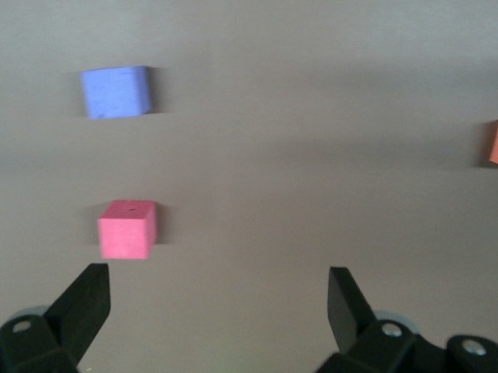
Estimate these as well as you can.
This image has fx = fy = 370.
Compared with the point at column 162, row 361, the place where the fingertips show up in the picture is higher.
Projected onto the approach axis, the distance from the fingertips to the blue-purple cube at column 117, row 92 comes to 29 cm.
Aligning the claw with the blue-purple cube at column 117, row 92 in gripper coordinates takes 14 cm left and 10 cm up.
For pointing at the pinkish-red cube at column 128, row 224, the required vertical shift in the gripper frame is down.
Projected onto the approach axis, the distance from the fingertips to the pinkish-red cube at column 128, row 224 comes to 32 cm.
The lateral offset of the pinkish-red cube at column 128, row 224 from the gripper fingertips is 14 cm left.
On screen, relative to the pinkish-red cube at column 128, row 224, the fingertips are lower.
